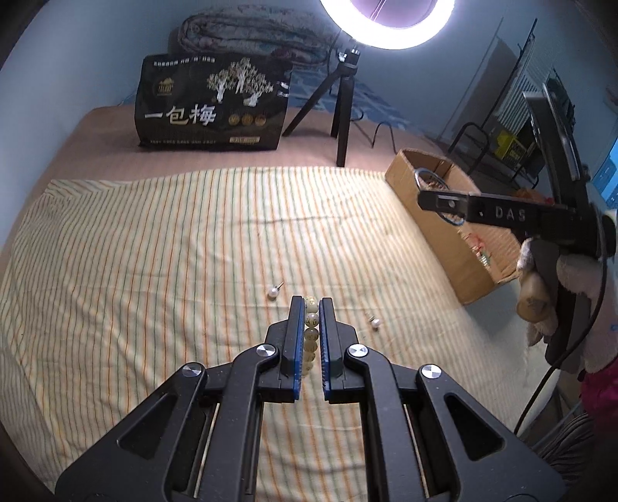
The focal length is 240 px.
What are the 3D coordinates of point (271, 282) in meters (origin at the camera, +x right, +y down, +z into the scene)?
(-0.035, 0.036, 0.216)

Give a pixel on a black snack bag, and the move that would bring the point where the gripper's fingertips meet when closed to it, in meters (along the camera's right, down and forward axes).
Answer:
(212, 108), offset (-0.137, -0.227, 0.148)

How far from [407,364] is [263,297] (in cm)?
15.3

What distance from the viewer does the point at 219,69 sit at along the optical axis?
0.830ft

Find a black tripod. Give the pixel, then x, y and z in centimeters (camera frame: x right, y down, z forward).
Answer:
[342,112], at (5.2, -21.0, 33.8)

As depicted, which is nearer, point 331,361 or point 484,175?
point 331,361

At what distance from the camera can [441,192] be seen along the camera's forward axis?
16.1cm

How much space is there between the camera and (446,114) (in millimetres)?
1645

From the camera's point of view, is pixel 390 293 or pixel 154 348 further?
pixel 390 293

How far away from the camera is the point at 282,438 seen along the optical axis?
134 millimetres

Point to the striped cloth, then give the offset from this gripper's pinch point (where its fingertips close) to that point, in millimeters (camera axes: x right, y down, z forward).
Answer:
(154, 251), offset (-151, -27, 66)

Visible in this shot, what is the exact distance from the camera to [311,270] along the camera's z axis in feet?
0.772

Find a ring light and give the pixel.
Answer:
[401,23]

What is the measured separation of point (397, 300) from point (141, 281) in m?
0.257

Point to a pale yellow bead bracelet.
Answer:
[311, 331]

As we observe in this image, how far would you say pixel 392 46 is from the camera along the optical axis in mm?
261

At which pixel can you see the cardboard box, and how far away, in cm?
(440, 239), 28.3 cm

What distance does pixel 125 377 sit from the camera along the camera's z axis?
0.403ft

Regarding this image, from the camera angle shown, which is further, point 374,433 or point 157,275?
point 157,275

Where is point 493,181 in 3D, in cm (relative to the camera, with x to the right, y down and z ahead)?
(175.9, -59.8, 172.0)

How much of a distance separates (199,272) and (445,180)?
0.468m

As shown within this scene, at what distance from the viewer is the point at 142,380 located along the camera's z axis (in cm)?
12.7

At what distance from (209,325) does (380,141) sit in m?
0.508
